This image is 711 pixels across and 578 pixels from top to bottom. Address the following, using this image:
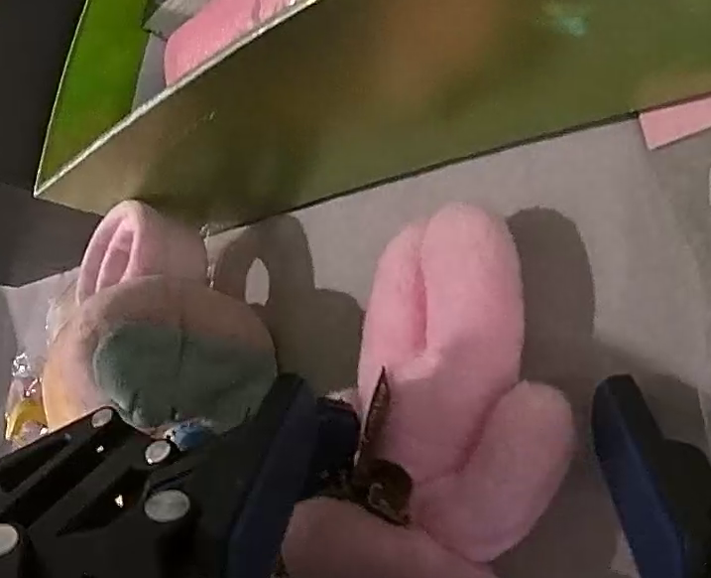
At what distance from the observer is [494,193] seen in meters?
0.149

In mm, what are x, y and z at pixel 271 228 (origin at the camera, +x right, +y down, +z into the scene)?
(-30, -21, 211)

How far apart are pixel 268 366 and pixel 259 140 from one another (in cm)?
7.1

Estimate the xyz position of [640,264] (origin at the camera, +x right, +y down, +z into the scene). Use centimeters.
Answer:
(6.0, -0.4, 11.9)

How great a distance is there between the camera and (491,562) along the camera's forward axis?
13.4 centimetres

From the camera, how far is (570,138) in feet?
0.443

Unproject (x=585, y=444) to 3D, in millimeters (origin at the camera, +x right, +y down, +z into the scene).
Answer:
(49, 35, 123)

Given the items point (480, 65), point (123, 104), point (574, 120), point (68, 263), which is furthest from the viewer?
point (68, 263)

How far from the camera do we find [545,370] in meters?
0.132

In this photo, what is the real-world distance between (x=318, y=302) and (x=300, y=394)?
0.081m

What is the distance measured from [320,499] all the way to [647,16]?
0.366 ft

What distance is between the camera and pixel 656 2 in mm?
81

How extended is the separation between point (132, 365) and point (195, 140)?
0.059 meters

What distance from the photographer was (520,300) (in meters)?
0.122

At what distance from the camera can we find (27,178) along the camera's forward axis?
0.705ft

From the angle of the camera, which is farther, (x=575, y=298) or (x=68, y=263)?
(x=68, y=263)

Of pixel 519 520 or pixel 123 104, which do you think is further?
pixel 123 104

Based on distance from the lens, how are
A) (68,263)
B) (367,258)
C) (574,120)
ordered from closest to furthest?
(574,120) → (367,258) → (68,263)

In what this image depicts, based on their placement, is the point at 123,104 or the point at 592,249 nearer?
the point at 592,249

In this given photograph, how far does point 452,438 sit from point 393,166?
7.6 cm

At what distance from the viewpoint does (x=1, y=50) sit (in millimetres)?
204

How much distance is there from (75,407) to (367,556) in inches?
5.89

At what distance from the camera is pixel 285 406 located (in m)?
0.105
